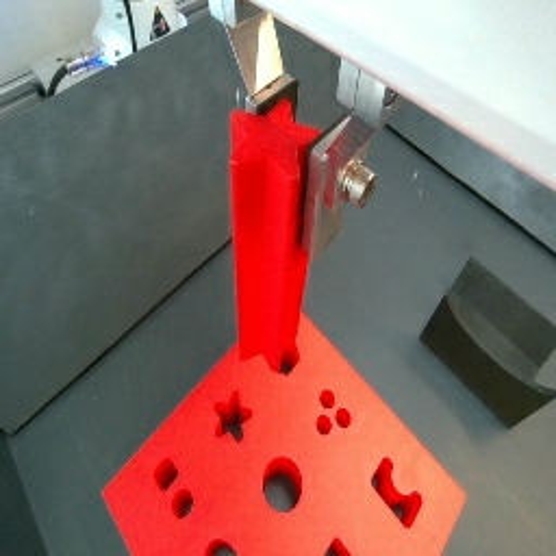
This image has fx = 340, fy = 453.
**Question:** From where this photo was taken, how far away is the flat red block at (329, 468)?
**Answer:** ~31 centimetres

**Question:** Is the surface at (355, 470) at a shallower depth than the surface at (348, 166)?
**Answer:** no

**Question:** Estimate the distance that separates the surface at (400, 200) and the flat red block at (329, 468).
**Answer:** ~35 centimetres

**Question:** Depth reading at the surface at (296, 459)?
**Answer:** ~31 centimetres

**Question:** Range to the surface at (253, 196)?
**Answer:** ~13 centimetres

